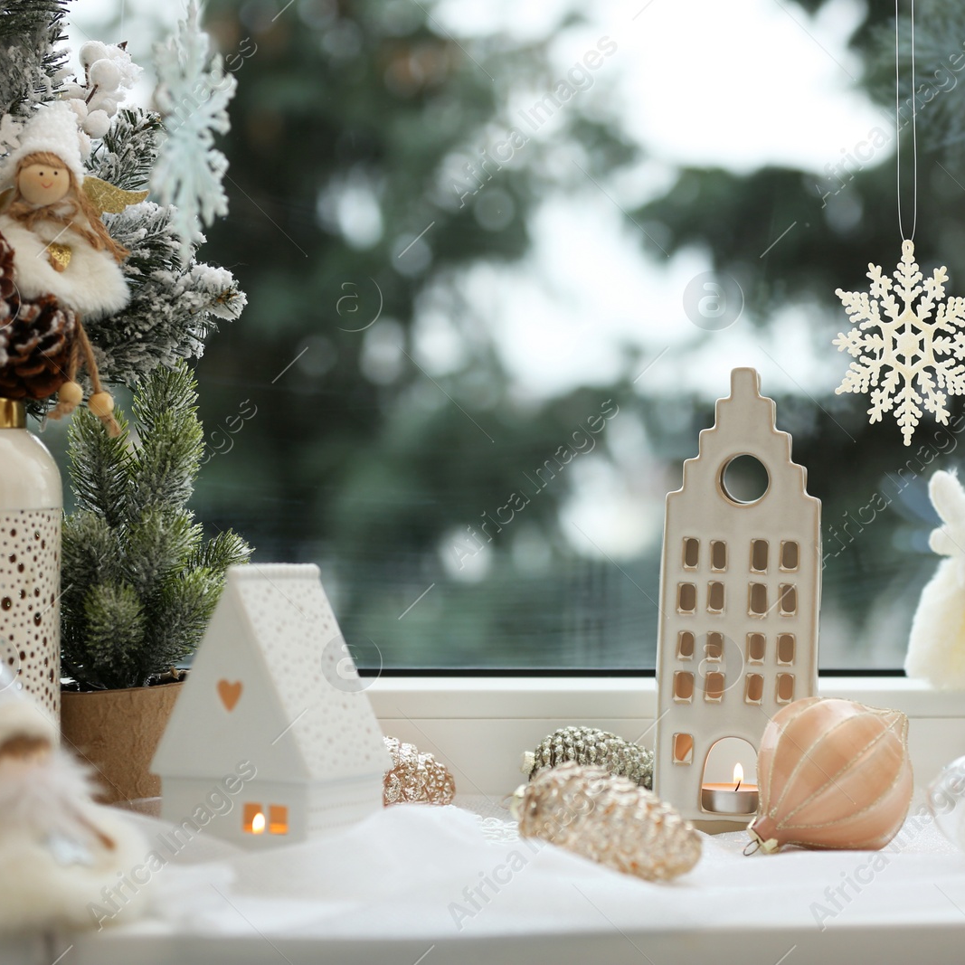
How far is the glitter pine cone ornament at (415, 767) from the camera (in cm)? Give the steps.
Edge pixels: (383, 782), (455, 782)
True size ~ 6.3 cm
Size in pixels = 455 - 383 = 72 px
Focal length ~ 1110 px
Depth = focal length * true size / size in pixels = 1110 * 6.3 / 72 = 97.1 cm
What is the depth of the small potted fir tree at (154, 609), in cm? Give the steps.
Edge pixels: (154, 369), (154, 797)
True size ~ 36.6 cm
Size in pixels = 797 - 369 = 428 px
Depth = focal length * true size / size in pixels = 1110 * 36.6 / 428 = 94.9 cm
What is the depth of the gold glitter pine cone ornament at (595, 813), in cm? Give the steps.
Edge pixels: (517, 789), (701, 856)
True size ~ 13.5 cm
Size in pixels = sqrt((701 - 517)**2 + (856 - 789)**2) = 196 px
Depth = focal length * true size / size in pixels = 1110 * 13.5 / 196 = 76.5 cm
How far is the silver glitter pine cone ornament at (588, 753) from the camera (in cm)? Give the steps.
Edge pixels: (524, 752), (653, 763)
True size ~ 12.0 cm
Size in pixels = sqrt((653 - 524)**2 + (763 - 752)**2) = 129 px
Depth = focal length * true size / size in pixels = 1110 * 12.0 / 129 = 103.3 cm
